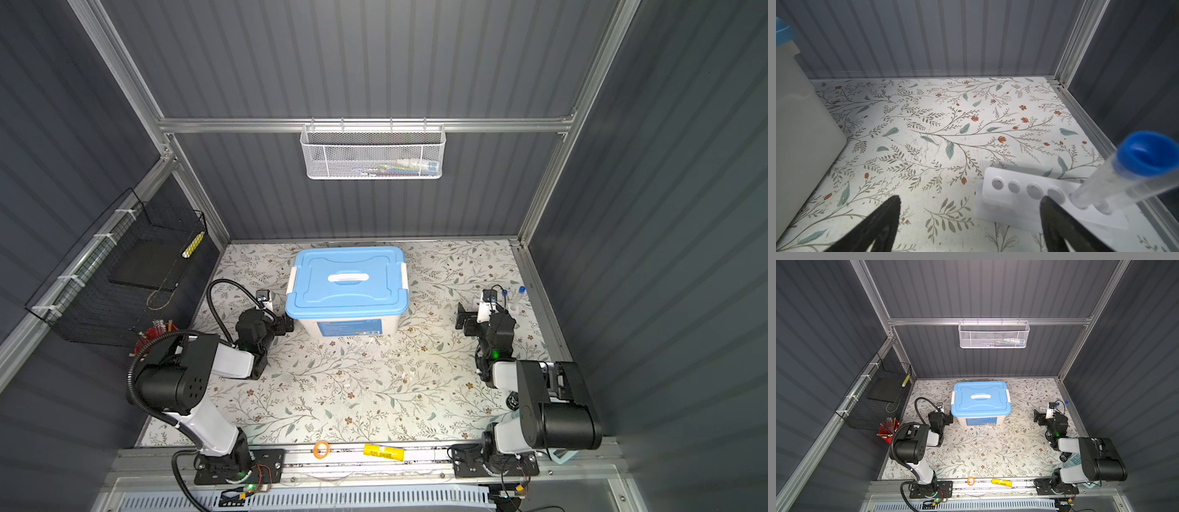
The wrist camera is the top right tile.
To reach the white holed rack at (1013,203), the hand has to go right.
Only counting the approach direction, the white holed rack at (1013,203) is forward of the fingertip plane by 35 mm.
